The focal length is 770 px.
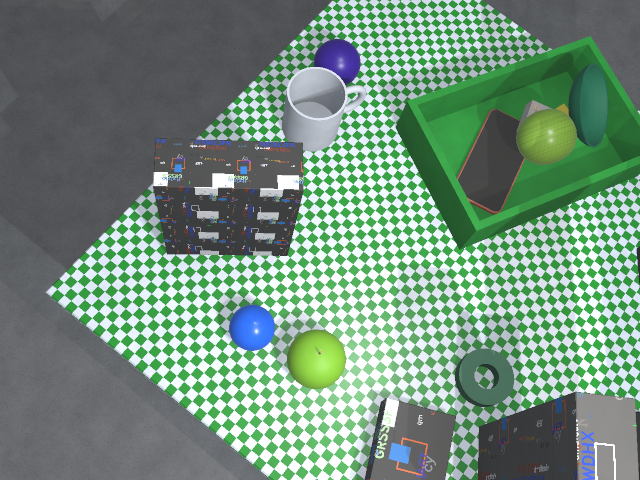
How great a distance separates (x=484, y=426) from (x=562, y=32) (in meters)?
1.374

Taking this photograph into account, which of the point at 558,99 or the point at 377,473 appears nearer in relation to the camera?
the point at 377,473

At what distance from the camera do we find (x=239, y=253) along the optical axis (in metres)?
1.004

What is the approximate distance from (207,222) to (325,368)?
8.68 inches

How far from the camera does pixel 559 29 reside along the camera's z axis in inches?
79.07

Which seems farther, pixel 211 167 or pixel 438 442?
pixel 438 442

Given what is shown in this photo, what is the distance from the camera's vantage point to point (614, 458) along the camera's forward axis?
0.688 meters

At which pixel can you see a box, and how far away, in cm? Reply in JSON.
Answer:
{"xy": [228, 195], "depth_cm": 82.3}

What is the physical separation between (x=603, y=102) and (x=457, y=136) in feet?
0.680

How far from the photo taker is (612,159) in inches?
44.30

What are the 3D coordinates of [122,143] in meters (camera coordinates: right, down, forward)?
(-0.449, -0.219, 1.755)

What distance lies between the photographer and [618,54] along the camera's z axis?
2.004 metres

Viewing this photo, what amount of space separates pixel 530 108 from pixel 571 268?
0.746ft

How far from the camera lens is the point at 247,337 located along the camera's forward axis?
925 mm

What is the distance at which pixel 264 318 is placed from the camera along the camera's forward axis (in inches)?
36.75

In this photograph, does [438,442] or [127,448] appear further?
[127,448]

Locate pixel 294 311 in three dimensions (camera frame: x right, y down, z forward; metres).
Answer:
(-0.033, 0.092, 0.995)

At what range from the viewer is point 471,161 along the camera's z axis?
1.087 meters
